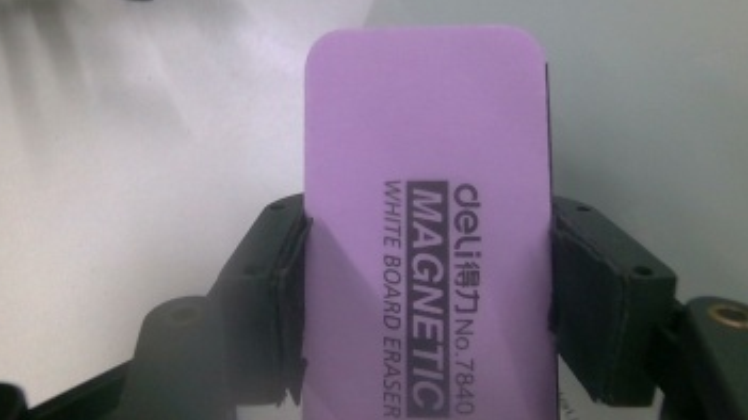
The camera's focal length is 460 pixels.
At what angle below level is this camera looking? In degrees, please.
59

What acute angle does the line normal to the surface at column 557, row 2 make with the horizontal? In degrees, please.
24

